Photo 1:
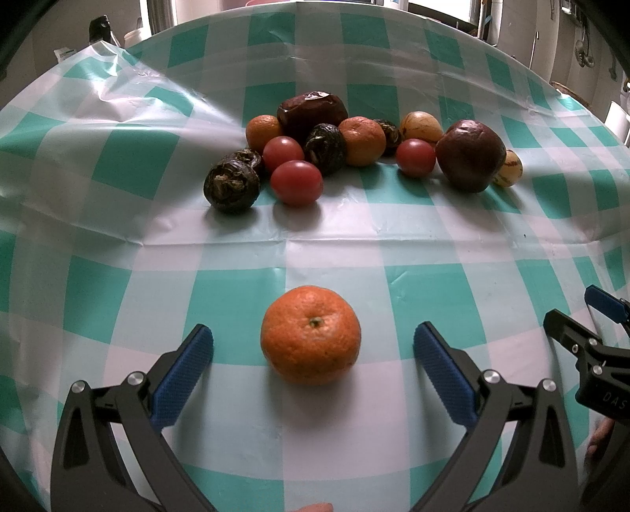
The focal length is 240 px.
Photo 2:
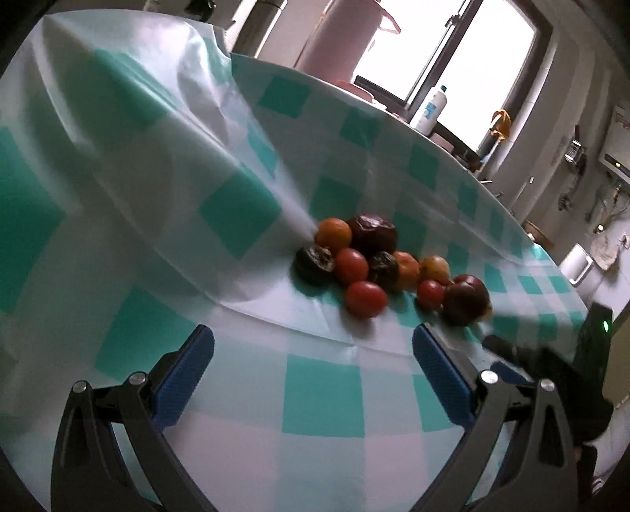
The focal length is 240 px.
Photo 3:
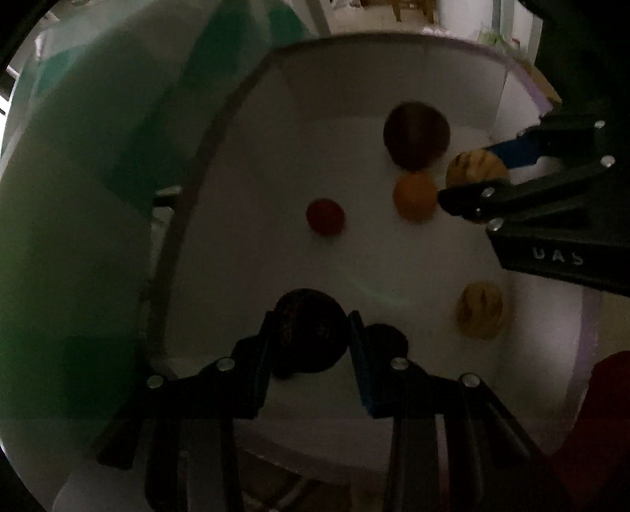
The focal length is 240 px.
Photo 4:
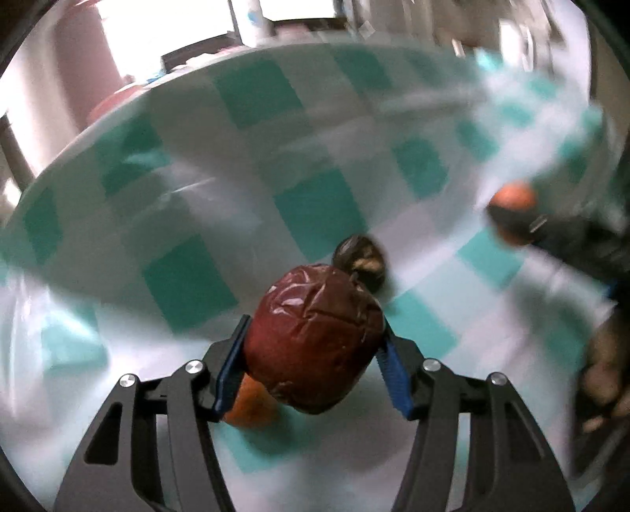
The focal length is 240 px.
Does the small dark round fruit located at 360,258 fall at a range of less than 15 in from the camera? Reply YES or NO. YES
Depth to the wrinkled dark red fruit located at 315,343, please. Around 3.2 in
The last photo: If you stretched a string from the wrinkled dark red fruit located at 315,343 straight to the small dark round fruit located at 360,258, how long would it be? Around 3.5 in
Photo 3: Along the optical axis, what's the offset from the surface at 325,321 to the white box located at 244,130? Around 2.9 in
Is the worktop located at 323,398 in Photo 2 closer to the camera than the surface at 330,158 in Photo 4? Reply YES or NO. YES
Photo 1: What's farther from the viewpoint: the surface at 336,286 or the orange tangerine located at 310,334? The surface at 336,286
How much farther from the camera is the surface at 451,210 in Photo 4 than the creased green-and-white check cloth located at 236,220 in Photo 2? 1.6 in
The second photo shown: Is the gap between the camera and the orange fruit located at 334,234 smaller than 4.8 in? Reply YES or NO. NO
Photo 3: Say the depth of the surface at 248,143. Around 7.4 in
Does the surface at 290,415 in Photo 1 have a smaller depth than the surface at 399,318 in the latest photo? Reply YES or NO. YES
